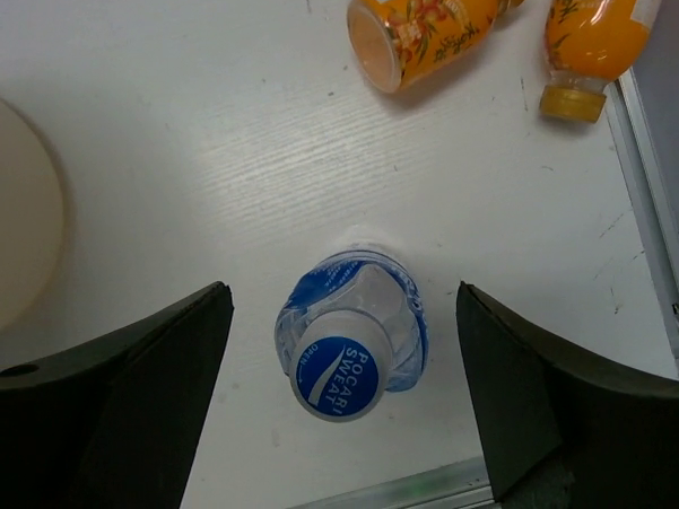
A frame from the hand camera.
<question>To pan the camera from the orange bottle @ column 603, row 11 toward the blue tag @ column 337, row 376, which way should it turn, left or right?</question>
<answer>left</answer>
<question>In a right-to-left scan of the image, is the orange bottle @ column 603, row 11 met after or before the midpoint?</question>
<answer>before</answer>
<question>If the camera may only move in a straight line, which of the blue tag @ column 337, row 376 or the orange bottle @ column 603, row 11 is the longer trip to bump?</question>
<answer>the orange bottle</answer>
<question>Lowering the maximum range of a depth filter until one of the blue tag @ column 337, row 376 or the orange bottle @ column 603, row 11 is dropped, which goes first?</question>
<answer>the orange bottle</answer>
